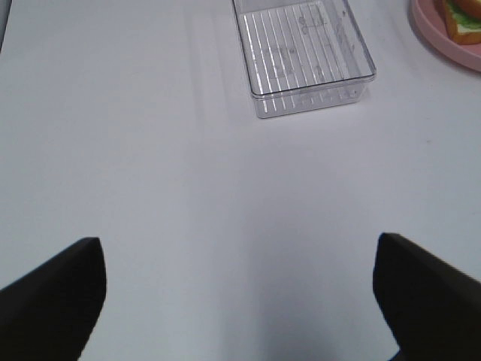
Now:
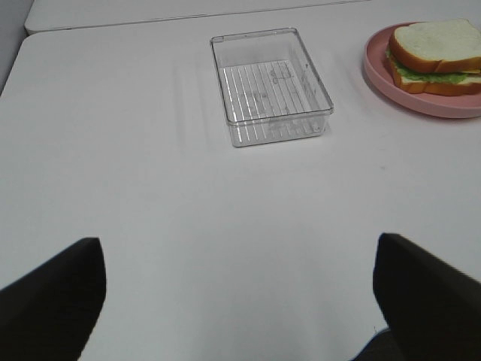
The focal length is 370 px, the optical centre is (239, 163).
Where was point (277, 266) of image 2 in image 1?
[310, 261]
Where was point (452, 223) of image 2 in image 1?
out of view
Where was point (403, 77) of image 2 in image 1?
[459, 25]
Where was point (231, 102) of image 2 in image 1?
[254, 61]
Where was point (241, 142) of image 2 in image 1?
[267, 113]
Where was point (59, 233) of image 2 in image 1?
[79, 223]
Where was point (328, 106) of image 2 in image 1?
[369, 70]
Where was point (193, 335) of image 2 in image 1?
[224, 335]
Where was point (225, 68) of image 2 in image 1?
[246, 15]
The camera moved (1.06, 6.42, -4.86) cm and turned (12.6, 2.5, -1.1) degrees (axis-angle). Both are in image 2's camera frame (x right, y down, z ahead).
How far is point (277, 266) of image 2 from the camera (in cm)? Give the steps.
Match in image 1: (310, 261)
Lens distortion: small
Corrected for the turn = (310, 261) rotated by (-12.6, -2.5, 1.1) degrees = (296, 355)
Parallax in y = 355 - 266 = 89 px
Pixels from centre = 355 - 163 = 192 px
Depth = (focal length * move down - pixels from centre * move ahead) / parallax = (370 * 6.42 - 192 * (-4.86)) / 89 = (2375.4 - (-933.12)) / 89 = 3308.52 / 89 = 37.2 cm
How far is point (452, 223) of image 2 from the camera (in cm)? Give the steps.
Match in image 1: out of view, so can't triangulate
Depth ~ 40.0 cm
